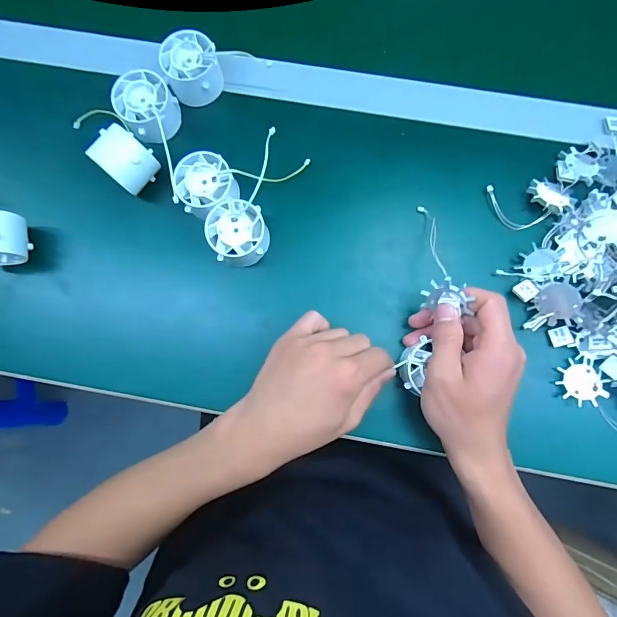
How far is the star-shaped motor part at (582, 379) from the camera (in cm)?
34.6
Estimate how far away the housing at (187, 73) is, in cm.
38.1
